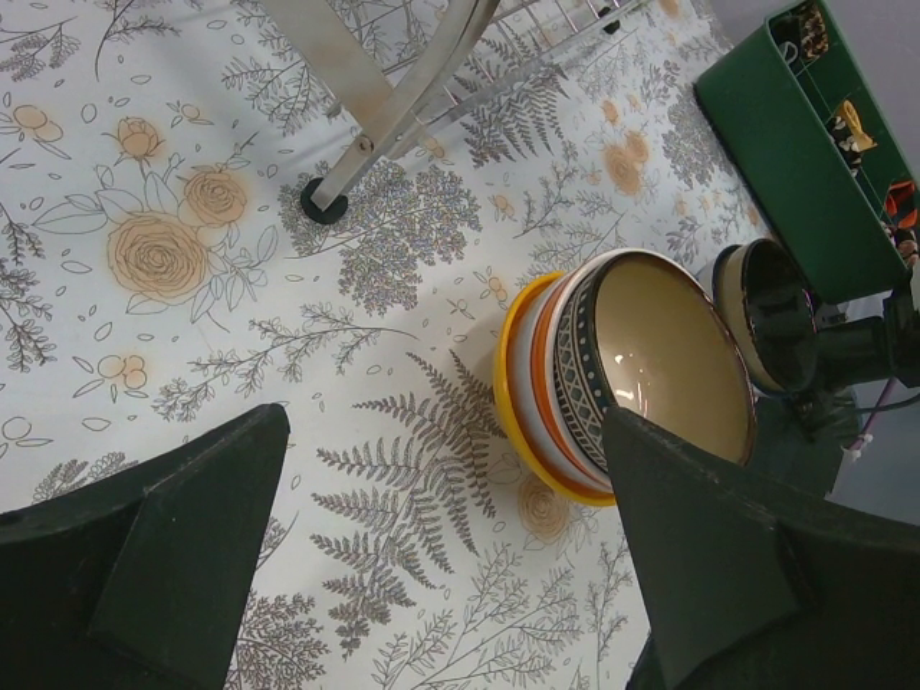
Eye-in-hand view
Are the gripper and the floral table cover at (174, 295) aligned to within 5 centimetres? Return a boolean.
false
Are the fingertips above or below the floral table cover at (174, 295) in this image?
below
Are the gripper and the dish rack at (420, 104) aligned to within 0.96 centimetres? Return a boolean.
false
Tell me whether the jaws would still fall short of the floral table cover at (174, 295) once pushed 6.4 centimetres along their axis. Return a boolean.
true
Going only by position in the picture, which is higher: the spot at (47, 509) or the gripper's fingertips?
the gripper's fingertips
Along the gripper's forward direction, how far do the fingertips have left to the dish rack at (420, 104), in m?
0.131 metres
